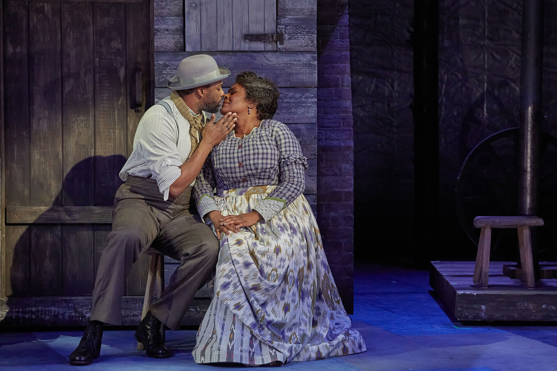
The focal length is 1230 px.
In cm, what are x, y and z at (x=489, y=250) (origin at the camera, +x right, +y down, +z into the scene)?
(130, 40, 757)

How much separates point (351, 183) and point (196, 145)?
225 cm

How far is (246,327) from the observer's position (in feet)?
18.2

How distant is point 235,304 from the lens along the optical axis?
18.2ft

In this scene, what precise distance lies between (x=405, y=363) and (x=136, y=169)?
1.66 meters

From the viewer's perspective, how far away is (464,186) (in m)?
12.8

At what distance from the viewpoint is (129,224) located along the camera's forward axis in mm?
5762

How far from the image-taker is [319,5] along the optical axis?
848 centimetres

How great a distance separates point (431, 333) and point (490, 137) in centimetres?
376

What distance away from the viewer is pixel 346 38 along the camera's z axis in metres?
8.39

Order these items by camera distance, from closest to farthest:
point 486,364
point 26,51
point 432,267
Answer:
point 486,364, point 26,51, point 432,267

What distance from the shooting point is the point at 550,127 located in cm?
1289

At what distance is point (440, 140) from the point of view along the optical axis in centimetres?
1292

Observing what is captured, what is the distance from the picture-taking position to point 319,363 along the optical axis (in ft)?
18.4

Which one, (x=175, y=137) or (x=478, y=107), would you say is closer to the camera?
(x=175, y=137)

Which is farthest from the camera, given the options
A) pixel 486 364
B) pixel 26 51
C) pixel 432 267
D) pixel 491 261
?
pixel 491 261

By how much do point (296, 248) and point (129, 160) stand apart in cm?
97

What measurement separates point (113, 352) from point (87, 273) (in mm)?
1422

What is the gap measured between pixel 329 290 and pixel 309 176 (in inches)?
41.9

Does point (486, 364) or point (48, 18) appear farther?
point (48, 18)

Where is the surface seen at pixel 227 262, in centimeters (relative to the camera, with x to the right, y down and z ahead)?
(-23, 35, 569)

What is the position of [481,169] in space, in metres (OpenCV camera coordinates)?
(2.12, -0.17, 12.84)

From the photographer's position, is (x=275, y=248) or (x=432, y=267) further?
(x=432, y=267)
